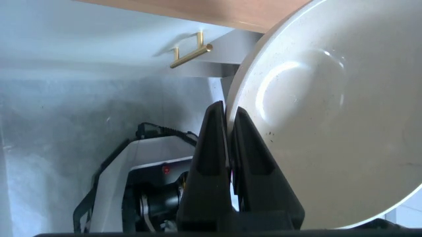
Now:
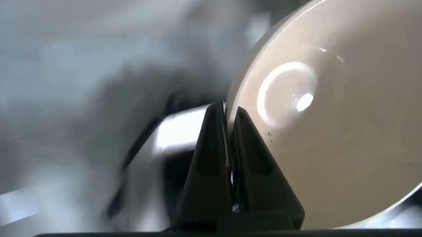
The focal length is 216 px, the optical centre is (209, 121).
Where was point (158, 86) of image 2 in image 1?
[133, 117]
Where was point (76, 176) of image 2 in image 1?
[50, 186]
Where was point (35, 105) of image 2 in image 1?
[28, 122]
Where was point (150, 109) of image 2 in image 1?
[123, 134]
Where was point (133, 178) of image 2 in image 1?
[102, 186]
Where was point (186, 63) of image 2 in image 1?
[158, 101]
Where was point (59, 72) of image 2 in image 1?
[53, 98]
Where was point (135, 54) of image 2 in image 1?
[117, 91]
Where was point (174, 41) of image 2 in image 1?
[150, 84]
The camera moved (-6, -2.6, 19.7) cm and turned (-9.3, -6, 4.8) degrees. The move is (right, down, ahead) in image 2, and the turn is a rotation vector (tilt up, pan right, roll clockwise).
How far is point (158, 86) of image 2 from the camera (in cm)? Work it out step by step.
In image 1: (133, 117)
Lens distortion: small
Corrected for the turn = (133, 117) rotated by (9.3, 6, -4.8) degrees = (155, 88)
Shift in x = 155 - 158 = -3 px, too small to triangulate
Estimated depth ≈ 74.3 cm
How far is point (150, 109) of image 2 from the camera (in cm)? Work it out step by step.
In image 1: (123, 134)
Lens distortion: small
Corrected for the turn = (123, 134) rotated by (9.3, 6, -4.8) degrees = (148, 105)
Shift in y = 105 - 109 = -4 px, too small to triangulate
Estimated depth ≈ 74.5 cm
